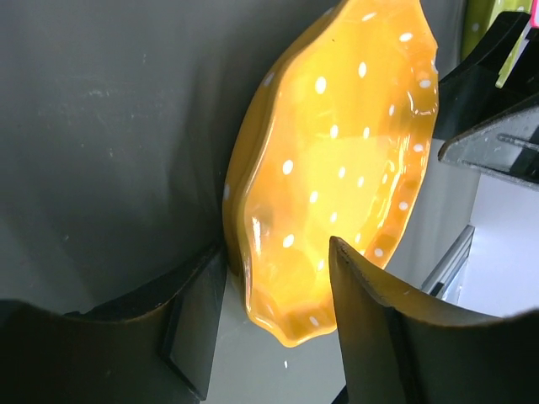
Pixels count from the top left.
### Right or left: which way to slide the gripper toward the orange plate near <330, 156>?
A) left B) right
B

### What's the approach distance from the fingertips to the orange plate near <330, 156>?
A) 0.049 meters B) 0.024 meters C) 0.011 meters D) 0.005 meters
A

